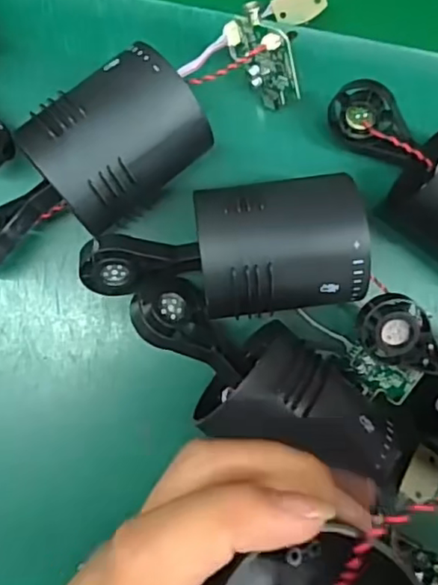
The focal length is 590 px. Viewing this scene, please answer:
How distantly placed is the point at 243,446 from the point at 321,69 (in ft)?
0.689

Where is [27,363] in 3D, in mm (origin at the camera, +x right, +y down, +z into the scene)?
(-86, 31, 265)

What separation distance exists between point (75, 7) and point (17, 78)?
0.045 metres

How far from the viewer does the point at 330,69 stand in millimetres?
289

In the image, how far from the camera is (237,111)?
0.920 ft

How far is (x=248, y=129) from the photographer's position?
0.281 metres

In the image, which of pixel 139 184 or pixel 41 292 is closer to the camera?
pixel 139 184

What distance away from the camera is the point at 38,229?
26.8 centimetres

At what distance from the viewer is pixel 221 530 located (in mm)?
121

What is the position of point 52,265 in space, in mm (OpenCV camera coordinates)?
(-76, -13, 268)

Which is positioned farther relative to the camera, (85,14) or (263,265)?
(85,14)

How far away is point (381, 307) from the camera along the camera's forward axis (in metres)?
0.258

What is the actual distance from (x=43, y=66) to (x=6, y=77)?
0.018 meters

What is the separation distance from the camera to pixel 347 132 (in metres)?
0.263

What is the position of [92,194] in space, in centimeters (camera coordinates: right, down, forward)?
(-4.8, -3.8, 22.0)

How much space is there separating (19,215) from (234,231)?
0.284ft

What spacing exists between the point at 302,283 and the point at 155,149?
0.254 ft

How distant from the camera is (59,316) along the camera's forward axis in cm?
26.7

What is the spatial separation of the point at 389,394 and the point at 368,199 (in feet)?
0.314

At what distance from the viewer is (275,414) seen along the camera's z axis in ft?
0.743

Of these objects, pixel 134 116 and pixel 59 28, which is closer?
pixel 134 116
